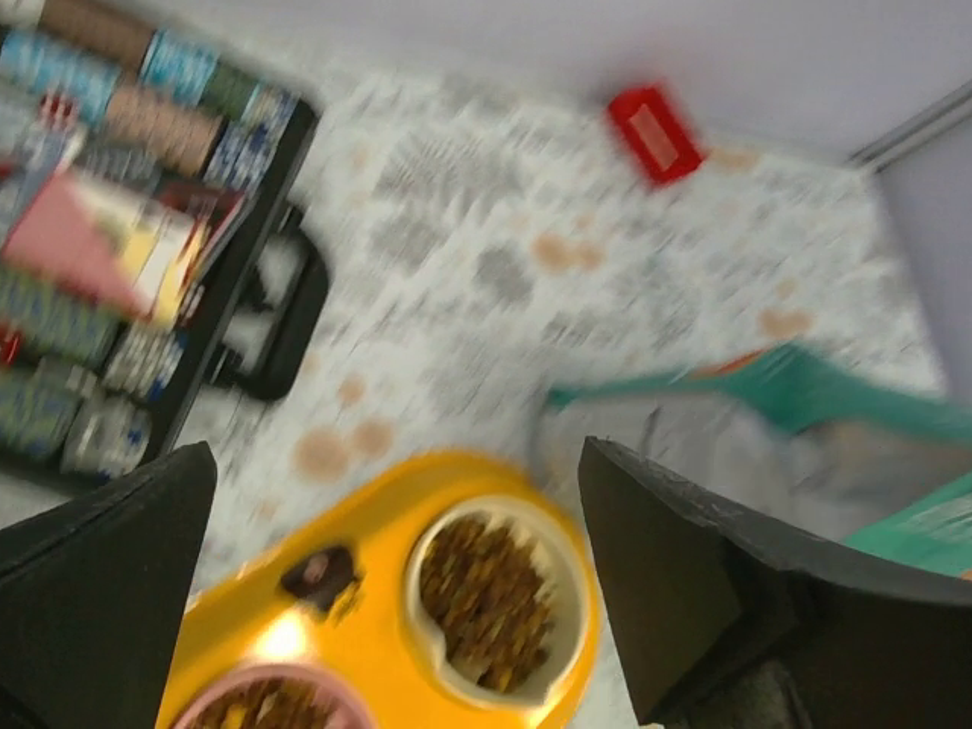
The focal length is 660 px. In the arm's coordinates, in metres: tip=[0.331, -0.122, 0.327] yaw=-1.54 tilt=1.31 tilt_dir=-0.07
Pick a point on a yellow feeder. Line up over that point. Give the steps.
Yellow feeder: pixel (315, 615)
Spot straight below the gripper: (231, 583)
Error right in the image ≈ 0.045 m
Error up in the image ≈ -0.020 m
Image right, in the arm's axes = (cos(yaw), sin(yaw)) = (cos(-1.54), sin(-1.54)) = (0.031, -1.000)
Image up, in the arm's axes = (-sin(yaw), cos(yaw)) = (1.000, 0.031)
Move = error right · image right + error up · image up = 0.045 · (0.031, -1.000) + (-0.020) · (1.000, 0.031) = (-0.019, -0.046) m
Target = tip + move = (0.331, -0.122) + (-0.019, -0.046) = (0.312, -0.168) m
Distance to move = √((-0.019)² + (-0.046)²) = 0.050 m
Already lined up (within 0.02 m)? 0.050 ≥ 0.02, so no
